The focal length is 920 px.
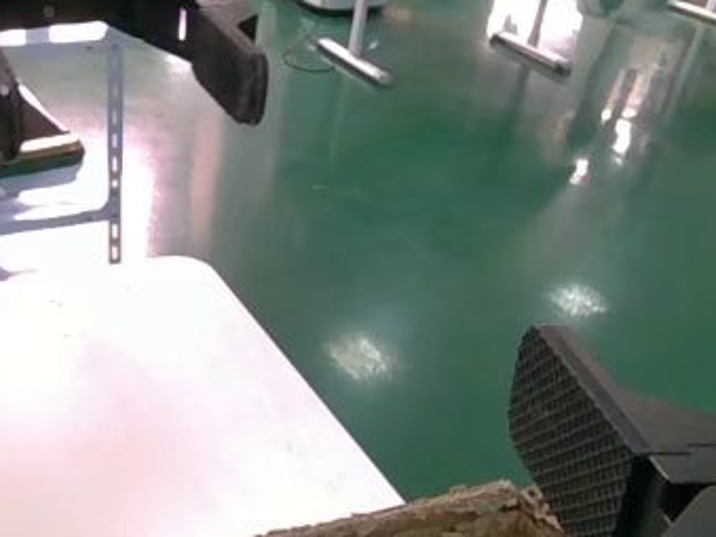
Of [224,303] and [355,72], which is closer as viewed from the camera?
[224,303]

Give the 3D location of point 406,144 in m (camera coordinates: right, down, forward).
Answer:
(0.132, -0.375, 2.919)

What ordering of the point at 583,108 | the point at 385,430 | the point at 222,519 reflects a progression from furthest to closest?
1. the point at 583,108
2. the point at 385,430
3. the point at 222,519

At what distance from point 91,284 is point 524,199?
186.1cm

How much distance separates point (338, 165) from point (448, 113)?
58.8cm

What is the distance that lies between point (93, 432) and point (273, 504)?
17.8 cm

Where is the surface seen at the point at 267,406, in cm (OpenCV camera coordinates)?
(-8.7, 13.1, 87.1)

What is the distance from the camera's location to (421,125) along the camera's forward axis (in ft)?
10.043

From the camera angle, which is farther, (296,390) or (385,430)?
(385,430)

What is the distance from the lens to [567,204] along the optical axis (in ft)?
8.875

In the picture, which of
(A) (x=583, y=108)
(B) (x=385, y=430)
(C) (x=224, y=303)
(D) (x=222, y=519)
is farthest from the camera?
(A) (x=583, y=108)

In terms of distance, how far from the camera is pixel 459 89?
3369mm

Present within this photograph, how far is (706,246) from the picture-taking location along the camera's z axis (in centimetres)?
260.6

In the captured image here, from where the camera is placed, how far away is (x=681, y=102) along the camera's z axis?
3498 millimetres

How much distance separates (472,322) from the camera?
2.141 meters

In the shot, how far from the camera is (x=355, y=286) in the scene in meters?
2.202

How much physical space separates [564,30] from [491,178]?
61.72 inches

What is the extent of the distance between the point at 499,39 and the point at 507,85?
490 mm

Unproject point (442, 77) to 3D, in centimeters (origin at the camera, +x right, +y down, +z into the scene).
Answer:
(28.1, -68.4, 346.8)

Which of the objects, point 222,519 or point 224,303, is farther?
point 224,303

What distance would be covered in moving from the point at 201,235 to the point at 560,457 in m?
2.203

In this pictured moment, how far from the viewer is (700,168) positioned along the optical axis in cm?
304.0

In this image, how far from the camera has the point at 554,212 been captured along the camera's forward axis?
2.661 meters
